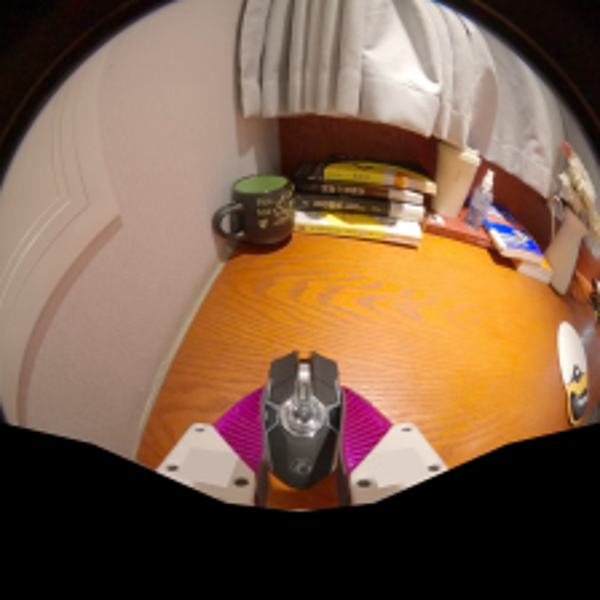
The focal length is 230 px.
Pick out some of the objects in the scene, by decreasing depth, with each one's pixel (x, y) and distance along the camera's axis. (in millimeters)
1. book: [306, 202], 372 mm
2. book: [309, 178], 371 mm
3. book: [456, 229], 362 mm
4. book: [330, 223], 360 mm
5. white paper cup: [456, 172], 309 mm
6. clear spray bottle: [483, 196], 307 mm
7. black mug: [263, 204], 283 mm

